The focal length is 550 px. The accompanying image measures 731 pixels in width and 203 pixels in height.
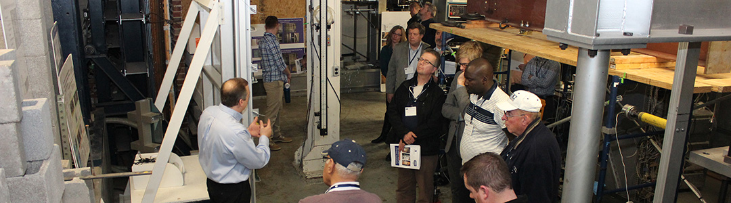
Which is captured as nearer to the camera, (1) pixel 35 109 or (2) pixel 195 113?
(1) pixel 35 109

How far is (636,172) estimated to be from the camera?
5117 mm

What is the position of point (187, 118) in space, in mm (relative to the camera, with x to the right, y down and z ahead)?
(-2291, 222, 7020)

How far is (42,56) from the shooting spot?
10.7 feet

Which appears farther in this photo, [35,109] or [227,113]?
[227,113]

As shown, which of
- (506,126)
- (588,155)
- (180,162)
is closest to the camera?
(588,155)

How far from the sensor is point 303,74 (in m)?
10.4

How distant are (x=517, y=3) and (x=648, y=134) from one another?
1.55 meters

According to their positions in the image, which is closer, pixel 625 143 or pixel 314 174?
pixel 625 143

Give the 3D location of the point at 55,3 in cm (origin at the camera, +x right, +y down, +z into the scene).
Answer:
(-265, -84, 466)

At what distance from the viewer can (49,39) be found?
3.76 m

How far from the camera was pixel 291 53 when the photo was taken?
9.98 m

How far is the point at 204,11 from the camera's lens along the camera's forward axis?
5383 millimetres

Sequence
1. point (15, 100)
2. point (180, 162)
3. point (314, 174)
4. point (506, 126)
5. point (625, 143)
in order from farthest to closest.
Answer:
1. point (314, 174)
2. point (625, 143)
3. point (180, 162)
4. point (506, 126)
5. point (15, 100)

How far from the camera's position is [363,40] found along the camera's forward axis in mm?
11266

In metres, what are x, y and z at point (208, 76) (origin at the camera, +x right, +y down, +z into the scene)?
(-1.46, -0.24, 5.08)

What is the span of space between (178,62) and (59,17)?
40.6 inches

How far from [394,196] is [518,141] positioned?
95.1 inches

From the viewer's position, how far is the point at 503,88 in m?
6.03

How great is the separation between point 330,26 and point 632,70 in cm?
294

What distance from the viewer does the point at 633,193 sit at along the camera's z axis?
17.2ft

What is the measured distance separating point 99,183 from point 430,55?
2907mm

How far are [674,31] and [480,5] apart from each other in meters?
4.40
